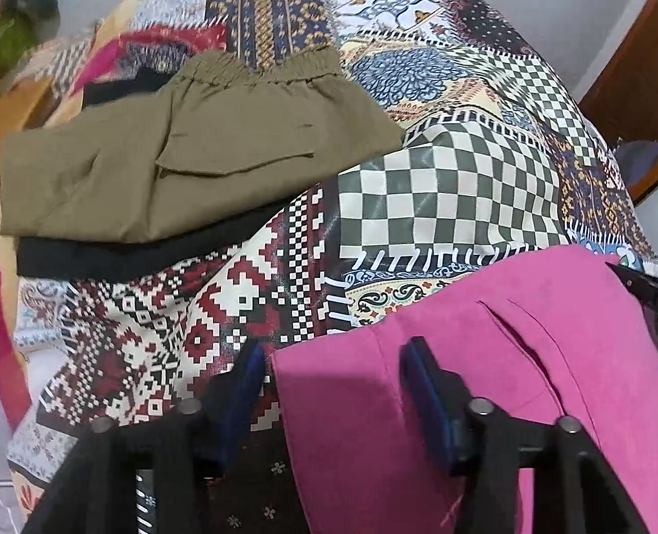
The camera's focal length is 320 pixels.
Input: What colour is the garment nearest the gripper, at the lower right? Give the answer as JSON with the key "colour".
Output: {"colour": "pink"}
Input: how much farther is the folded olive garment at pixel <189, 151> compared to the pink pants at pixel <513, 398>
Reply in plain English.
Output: Something like 11.8 cm.
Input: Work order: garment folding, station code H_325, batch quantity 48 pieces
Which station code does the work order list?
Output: H_325
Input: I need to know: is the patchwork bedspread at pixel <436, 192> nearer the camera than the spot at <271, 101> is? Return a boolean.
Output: true
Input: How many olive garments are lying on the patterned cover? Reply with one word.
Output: One
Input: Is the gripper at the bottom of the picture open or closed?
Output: It's open
